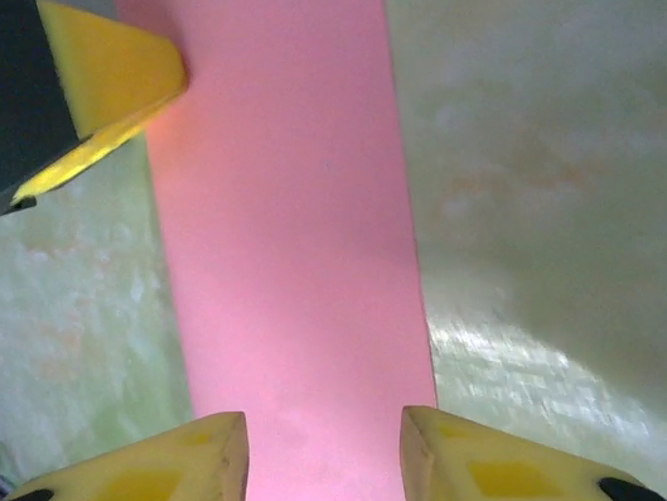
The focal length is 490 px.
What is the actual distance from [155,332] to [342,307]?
9.8 centimetres

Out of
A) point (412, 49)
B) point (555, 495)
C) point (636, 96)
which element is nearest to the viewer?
point (555, 495)

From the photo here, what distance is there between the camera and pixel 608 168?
9.5cm

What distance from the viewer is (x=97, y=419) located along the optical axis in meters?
0.254

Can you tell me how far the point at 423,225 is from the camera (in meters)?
0.120

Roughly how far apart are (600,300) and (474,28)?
0.203ft

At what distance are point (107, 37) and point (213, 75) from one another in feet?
0.101

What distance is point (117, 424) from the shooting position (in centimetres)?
24.2

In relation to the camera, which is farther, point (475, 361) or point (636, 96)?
point (475, 361)

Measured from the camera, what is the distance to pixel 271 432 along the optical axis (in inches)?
6.82

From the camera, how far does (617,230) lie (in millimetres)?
97

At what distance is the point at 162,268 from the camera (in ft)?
0.611

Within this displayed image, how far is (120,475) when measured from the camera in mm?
70

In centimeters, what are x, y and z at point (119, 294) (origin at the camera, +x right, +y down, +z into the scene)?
(-9.3, 1.9, 20.9)

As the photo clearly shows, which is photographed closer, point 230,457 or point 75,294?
point 230,457

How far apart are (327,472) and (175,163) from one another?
0.378ft

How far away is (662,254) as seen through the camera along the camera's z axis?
0.094 m

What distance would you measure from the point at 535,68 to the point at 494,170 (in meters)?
0.022

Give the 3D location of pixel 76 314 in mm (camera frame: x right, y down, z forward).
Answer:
(-127, 32, 238)

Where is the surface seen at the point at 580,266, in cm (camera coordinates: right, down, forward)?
(5.1, 0.3, 10.2)

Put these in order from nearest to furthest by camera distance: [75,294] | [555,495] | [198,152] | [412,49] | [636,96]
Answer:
[555,495]
[636,96]
[412,49]
[198,152]
[75,294]

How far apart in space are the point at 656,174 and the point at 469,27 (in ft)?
0.151
